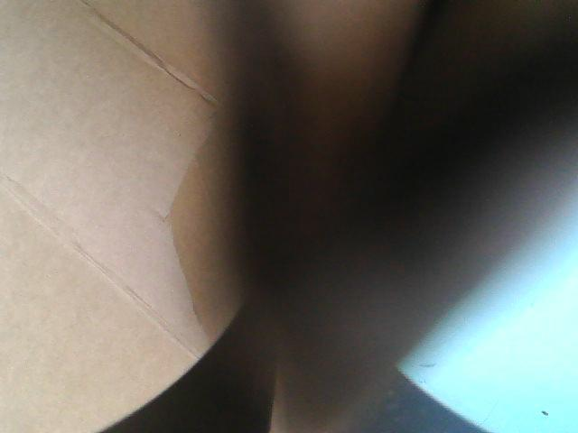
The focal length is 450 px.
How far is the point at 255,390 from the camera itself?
7.1 centimetres

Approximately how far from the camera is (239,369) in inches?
3.03

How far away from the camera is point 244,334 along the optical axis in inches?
3.53

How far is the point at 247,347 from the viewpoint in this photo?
0.277 ft

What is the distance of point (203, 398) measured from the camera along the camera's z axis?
68 mm

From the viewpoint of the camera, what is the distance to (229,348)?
0.084 metres
